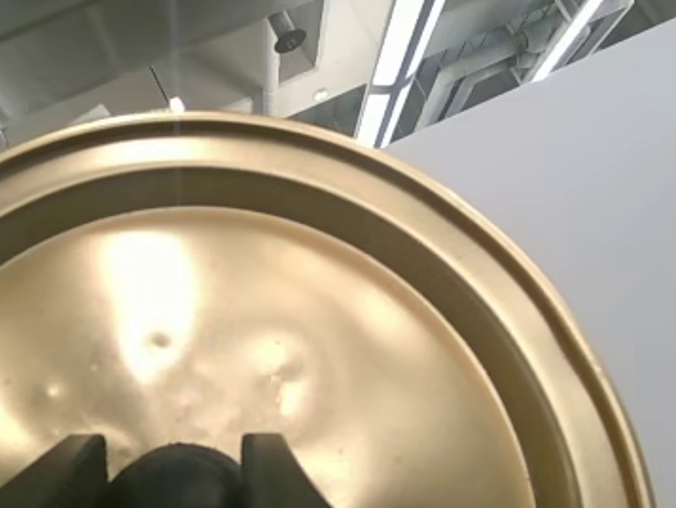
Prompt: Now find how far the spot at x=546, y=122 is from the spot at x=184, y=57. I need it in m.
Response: About 1.97 m, straight-line.

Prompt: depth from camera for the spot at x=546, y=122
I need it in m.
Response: The spot at x=546, y=122 sits about 0.41 m away.

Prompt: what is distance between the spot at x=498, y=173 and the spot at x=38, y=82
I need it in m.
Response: Just about 1.86 m.

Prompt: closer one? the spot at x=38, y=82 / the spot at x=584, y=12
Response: The spot at x=38, y=82 is closer.

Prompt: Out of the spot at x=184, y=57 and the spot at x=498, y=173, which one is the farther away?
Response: The spot at x=184, y=57.

